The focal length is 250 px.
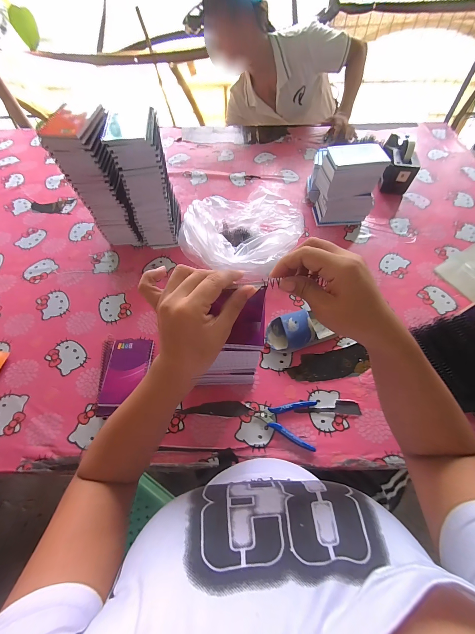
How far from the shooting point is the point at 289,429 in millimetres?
471

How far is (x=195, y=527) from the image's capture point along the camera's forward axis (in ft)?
0.65

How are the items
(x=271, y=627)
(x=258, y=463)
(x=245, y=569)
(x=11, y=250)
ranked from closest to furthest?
(x=271, y=627)
(x=245, y=569)
(x=258, y=463)
(x=11, y=250)

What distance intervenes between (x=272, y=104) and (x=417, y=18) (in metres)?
0.90

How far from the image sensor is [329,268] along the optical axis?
0.21m

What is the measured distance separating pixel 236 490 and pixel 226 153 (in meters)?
1.05

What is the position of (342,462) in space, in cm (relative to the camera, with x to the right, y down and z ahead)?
(18.9, 26.2, 44.5)

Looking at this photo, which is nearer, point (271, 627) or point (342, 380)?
point (271, 627)

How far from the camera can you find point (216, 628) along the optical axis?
5.58 inches

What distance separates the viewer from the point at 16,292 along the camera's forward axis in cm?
63.8

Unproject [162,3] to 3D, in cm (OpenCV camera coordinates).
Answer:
(-34.0, -141.9, 111.9)

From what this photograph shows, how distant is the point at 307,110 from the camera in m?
1.05

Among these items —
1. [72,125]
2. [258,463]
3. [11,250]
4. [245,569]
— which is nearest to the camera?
[245,569]

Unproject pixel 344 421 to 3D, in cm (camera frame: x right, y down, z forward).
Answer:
(20.7, 20.3, 48.0)

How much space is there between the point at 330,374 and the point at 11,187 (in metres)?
1.17

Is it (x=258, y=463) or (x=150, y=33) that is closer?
(x=258, y=463)

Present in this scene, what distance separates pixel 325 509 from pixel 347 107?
1345mm

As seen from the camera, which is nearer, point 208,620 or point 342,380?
point 208,620

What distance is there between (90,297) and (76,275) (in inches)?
3.86

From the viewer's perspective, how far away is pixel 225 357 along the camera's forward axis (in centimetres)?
45.1

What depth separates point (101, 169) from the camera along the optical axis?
0.53 metres

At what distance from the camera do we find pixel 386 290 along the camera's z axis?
0.63 metres

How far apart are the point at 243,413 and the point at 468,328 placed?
0.50m
